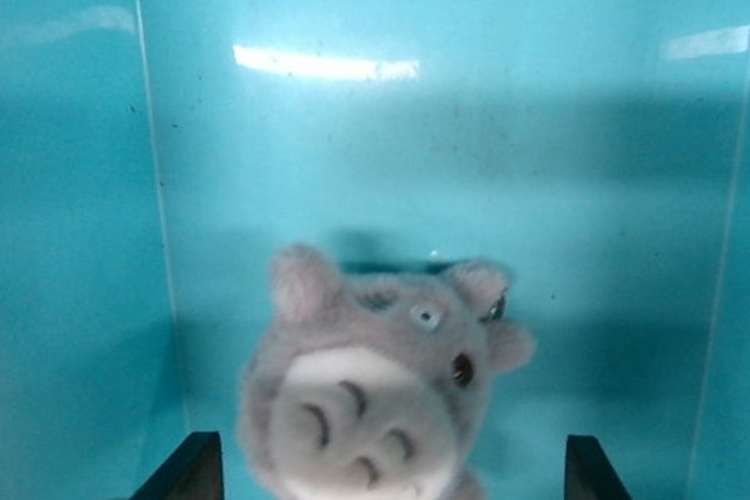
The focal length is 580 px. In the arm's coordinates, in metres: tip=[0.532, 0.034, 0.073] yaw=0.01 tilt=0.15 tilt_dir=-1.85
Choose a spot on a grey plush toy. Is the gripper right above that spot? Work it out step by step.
Grey plush toy: at (373, 400)
Spot straight below the gripper: (394, 462)
Error right in the image ~ -0.006 m
Error up in the image ~ 0.017 m
Image right, in the arm's axes = (cos(yaw), sin(yaw)) = (cos(0.01), sin(0.01)) = (1.000, 0.010)
Image up, in the arm's axes = (-sin(yaw), cos(yaw)) = (-0.010, 1.000)
Move = error right * image right + error up * image up = -0.006 * (1.000, 0.010) + 0.017 * (-0.010, 1.000) = (-0.006, 0.017) m
Goal = tip + move = (0.532, 0.034) + (-0.006, 0.017) = (0.526, 0.051) m
Distance to move = sqrt((-0.006)**2 + 0.017**2) = 0.018 m
Lined up (within 0.02 m)? 0.018 < 0.02, so yes
